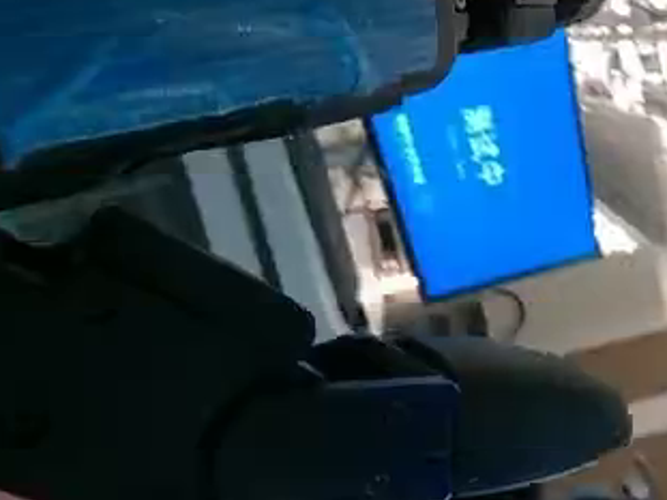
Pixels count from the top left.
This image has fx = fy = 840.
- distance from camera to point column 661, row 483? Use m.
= 3.202
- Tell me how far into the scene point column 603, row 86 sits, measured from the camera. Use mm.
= 4982
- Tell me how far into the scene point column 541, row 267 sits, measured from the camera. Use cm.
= 151.3
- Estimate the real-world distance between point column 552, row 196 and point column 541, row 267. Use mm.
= 146
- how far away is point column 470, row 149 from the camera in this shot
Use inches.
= 54.4
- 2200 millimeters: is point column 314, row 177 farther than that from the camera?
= no
